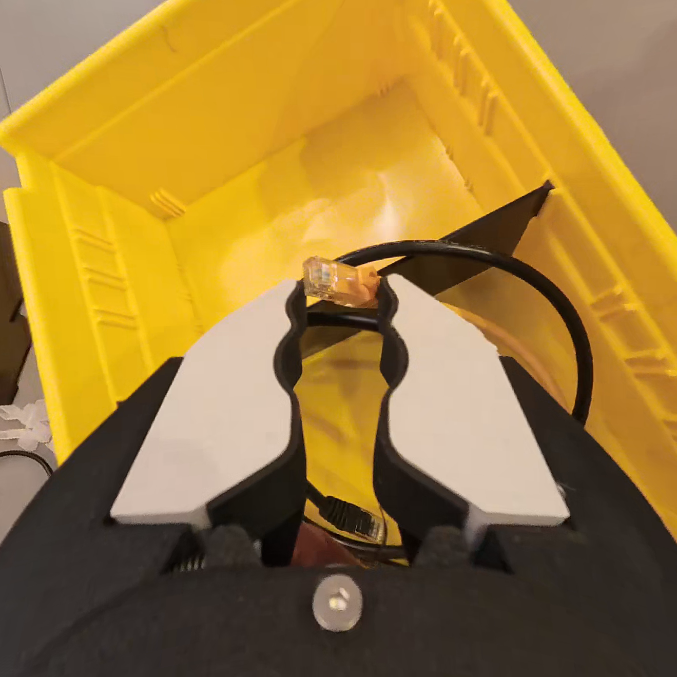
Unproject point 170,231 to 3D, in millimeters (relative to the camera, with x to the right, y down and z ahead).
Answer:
(-115, -74, 280)

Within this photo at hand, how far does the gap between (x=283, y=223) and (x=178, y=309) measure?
84mm

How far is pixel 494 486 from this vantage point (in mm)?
67

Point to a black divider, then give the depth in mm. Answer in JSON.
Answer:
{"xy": [488, 233], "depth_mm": 163}

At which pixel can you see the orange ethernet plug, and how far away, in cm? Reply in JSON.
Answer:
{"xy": [336, 283], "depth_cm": 13.5}

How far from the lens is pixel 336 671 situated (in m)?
0.046

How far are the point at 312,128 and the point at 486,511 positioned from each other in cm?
25.3

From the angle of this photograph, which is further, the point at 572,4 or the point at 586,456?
the point at 572,4

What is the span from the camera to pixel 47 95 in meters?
0.183

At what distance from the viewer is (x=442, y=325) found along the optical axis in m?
0.103

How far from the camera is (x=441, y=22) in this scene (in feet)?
0.540

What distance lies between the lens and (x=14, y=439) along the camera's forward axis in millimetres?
318

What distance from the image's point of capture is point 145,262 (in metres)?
0.246

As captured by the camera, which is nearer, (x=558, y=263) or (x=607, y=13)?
(x=558, y=263)

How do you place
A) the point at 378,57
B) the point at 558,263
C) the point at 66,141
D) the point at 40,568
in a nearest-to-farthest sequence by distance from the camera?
the point at 40,568, the point at 558,263, the point at 66,141, the point at 378,57

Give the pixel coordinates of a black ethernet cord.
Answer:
(550, 286)

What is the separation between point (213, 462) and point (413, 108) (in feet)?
0.793

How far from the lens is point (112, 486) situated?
0.068 meters

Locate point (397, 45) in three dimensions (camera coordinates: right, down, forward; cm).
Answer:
(3.3, -16.4, 22.2)

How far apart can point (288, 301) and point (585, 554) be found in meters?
0.083
